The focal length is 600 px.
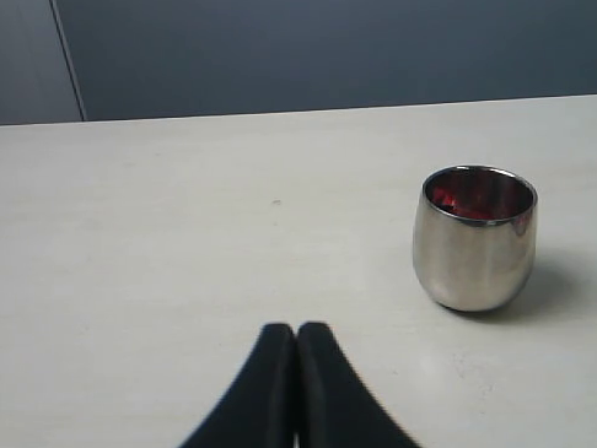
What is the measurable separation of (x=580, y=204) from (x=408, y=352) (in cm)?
24.3

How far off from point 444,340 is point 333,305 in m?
0.079

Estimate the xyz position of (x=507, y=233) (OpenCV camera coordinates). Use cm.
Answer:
(12.7, 0.6, 37.0)

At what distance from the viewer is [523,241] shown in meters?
0.379

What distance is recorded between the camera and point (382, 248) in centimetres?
48.7

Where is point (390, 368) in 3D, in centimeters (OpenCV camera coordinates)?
(5.6, 8.9, 37.7)

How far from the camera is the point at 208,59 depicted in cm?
95.9

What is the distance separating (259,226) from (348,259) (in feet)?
0.298

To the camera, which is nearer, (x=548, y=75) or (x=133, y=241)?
(x=133, y=241)

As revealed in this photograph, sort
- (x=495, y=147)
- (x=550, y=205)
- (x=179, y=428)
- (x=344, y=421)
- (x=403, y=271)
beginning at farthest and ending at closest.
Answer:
(x=495, y=147) → (x=550, y=205) → (x=403, y=271) → (x=179, y=428) → (x=344, y=421)

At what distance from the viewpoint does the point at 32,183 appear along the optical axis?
0.607 meters

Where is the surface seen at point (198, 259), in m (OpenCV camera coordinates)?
(-0.081, 0.029, 0.485)

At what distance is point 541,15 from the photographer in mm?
920

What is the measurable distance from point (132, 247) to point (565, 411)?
1.114 ft

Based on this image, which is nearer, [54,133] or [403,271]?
[403,271]

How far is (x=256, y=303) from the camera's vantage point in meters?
0.435

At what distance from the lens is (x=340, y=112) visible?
0.732 metres

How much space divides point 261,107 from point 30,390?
0.712 meters

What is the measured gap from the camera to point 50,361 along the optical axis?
397 mm

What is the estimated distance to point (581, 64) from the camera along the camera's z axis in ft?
3.169

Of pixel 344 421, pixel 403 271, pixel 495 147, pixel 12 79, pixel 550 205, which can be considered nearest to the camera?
pixel 344 421

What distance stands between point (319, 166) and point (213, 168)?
4.33 inches
